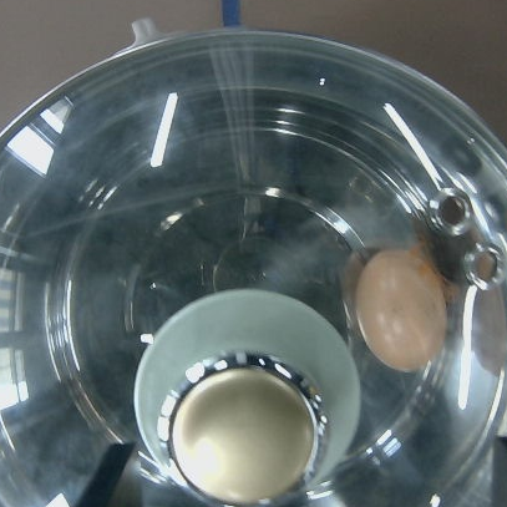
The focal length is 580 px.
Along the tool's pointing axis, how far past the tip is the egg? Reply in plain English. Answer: Looks like 11 centimetres.
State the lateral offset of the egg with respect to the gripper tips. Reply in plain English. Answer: It comes to 5 centimetres to the right.
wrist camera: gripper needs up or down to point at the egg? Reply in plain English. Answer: It's up.
